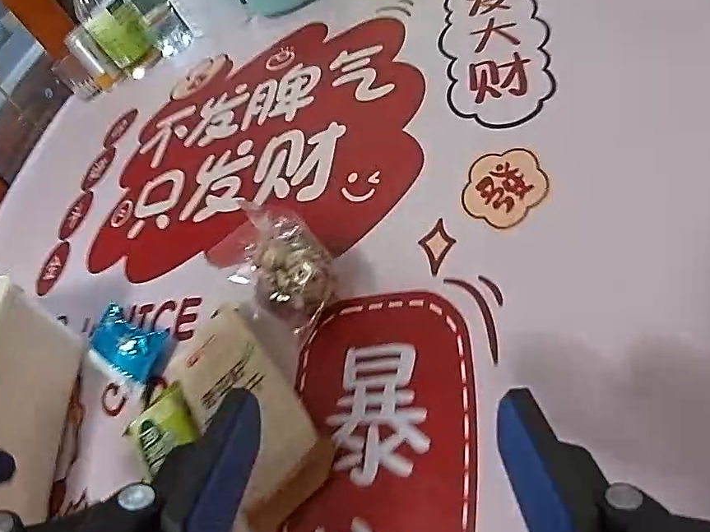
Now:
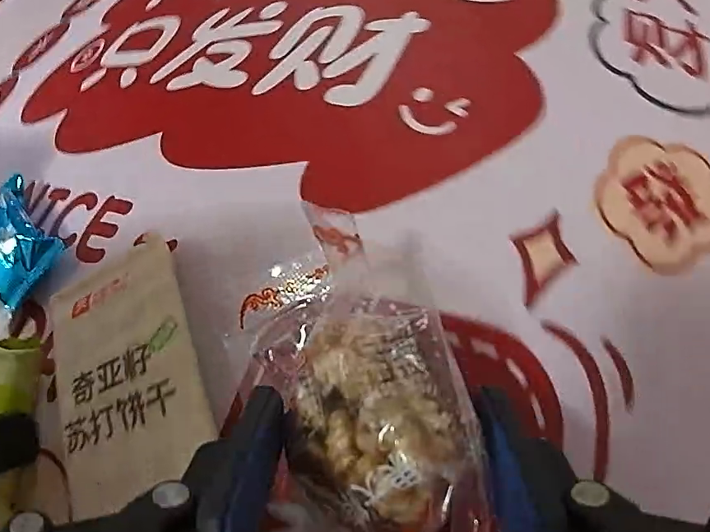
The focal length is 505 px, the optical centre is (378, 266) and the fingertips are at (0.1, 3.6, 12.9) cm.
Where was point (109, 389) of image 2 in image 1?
[226, 391]
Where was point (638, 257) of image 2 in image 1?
[491, 226]
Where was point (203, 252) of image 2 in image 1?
[255, 308]
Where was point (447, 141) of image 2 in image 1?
[372, 202]
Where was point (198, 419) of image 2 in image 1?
[282, 387]
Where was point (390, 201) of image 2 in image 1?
[347, 248]
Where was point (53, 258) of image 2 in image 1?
[161, 344]
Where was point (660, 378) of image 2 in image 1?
[516, 284]
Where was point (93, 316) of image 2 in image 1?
[203, 360]
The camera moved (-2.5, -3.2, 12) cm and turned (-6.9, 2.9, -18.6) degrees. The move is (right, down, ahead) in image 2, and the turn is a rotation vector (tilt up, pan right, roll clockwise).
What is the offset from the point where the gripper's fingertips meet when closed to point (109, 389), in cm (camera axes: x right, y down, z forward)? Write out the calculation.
In image 1: (226, 391)
Lens distortion: too large to triangulate
Estimated depth ≈ 13.4 cm
Right of the camera ≈ -8.1 cm
Down from the camera ≈ 3.7 cm
From the fingertips = (right, down, depth) − fingertips = (-8.1, 3.7, 13.4) − (0.1, 3.6, 12.9) = (-8.2, 0.1, 0.5) cm
Between the fingers? no
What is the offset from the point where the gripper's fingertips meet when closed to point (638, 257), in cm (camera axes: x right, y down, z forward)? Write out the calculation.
In image 1: (491, 226)
Lens distortion: too large to triangulate
Estimated depth ≈ 14.2 cm
Right of the camera ≈ 8.1 cm
Down from the camera ≈ -0.3 cm
From the fingertips = (right, down, depth) − fingertips = (8.1, -0.3, 14.2) − (0.1, 3.6, 12.9) = (8.0, -3.9, 1.3) cm
Between the fingers? no
